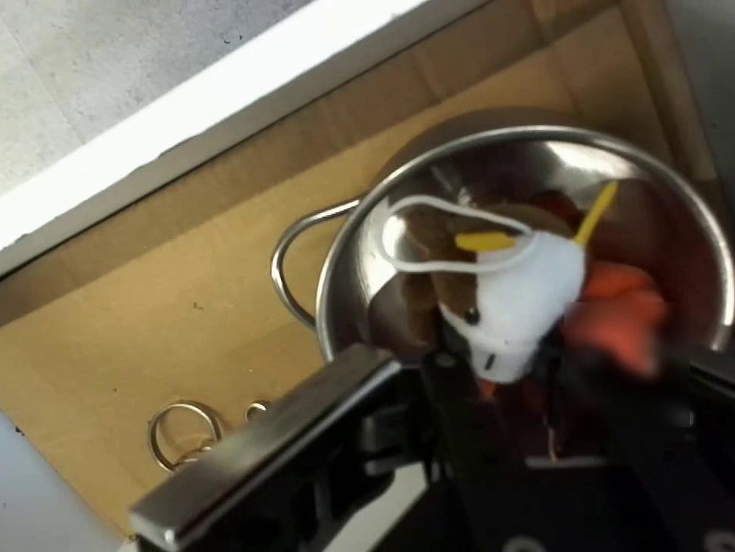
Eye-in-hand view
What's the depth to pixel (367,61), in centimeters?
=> Approximately 17.0 cm.
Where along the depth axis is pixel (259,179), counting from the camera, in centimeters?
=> Approximately 21.9 cm.
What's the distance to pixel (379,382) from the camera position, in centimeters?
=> Approximately 11.2 cm.
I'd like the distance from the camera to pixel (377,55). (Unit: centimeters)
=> Approximately 16.7 cm.
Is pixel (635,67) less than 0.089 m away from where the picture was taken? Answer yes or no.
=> No.
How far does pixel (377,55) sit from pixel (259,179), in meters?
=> Approximately 0.074 m.
